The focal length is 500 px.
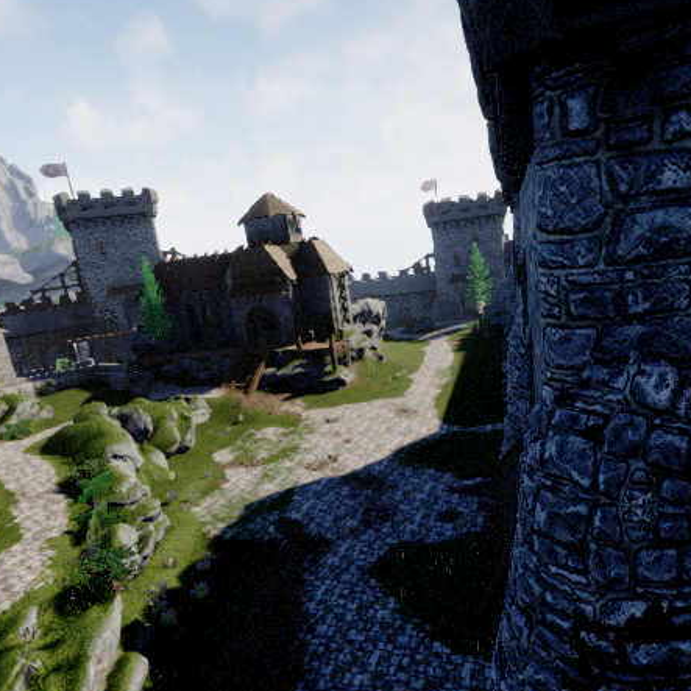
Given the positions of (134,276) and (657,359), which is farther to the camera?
(134,276)

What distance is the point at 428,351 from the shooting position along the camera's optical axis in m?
54.8

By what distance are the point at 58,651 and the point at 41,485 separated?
13.5 m

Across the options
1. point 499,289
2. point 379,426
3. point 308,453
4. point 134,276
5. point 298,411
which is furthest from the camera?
point 499,289

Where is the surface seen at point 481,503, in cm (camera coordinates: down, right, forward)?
(748, 638, 2278)

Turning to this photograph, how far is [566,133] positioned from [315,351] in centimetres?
3805

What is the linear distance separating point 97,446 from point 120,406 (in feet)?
46.5

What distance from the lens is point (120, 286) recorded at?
66.8m

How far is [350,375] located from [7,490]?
26.7 metres

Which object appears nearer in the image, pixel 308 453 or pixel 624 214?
pixel 624 214

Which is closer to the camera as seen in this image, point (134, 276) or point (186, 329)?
point (186, 329)

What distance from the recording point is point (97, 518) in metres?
20.9

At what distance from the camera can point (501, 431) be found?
30.6m

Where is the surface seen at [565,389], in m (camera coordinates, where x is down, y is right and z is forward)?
(0.59, 2.85, 6.38)

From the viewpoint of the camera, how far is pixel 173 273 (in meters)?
53.3

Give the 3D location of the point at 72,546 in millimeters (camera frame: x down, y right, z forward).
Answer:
(8215, -11056, 19735)

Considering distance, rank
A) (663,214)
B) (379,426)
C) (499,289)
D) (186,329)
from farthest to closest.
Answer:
(499,289), (186,329), (379,426), (663,214)

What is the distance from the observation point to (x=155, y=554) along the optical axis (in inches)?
814

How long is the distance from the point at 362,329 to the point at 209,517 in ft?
97.8

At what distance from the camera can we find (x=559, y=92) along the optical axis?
5.78 m

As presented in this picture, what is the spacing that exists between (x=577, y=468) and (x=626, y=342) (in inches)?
64.5

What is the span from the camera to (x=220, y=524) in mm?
23308

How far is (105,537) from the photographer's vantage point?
18999 mm
